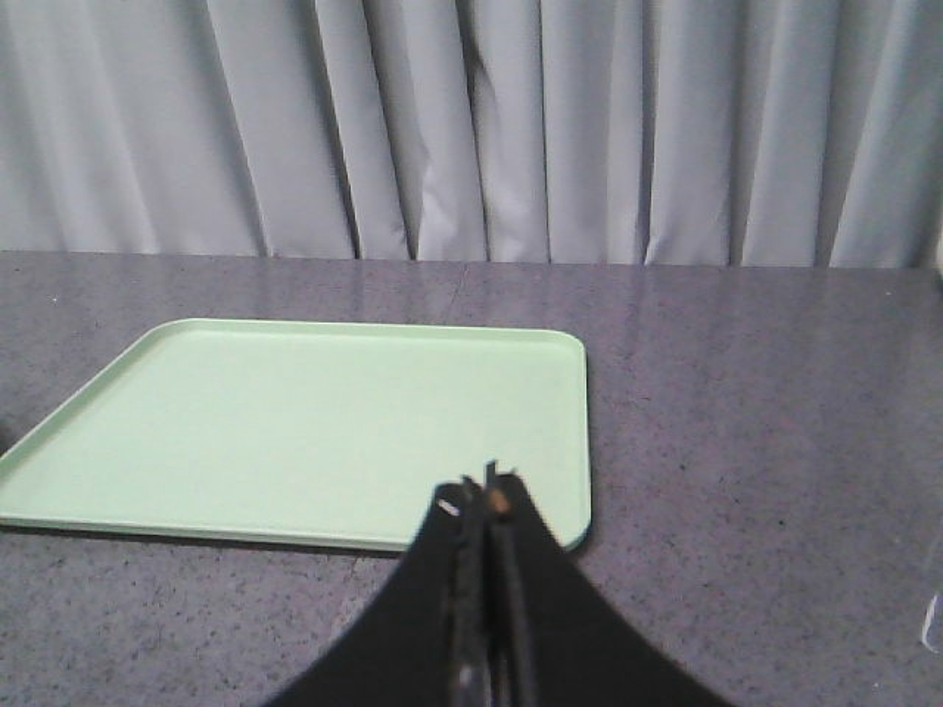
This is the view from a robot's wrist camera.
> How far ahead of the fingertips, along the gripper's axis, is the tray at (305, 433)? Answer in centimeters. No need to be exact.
34 centimeters.
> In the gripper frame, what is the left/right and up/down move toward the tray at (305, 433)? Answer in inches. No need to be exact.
5 inches left, 6 inches down.
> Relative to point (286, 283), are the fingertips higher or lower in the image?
Lower.
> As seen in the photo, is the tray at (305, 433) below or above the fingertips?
Above.
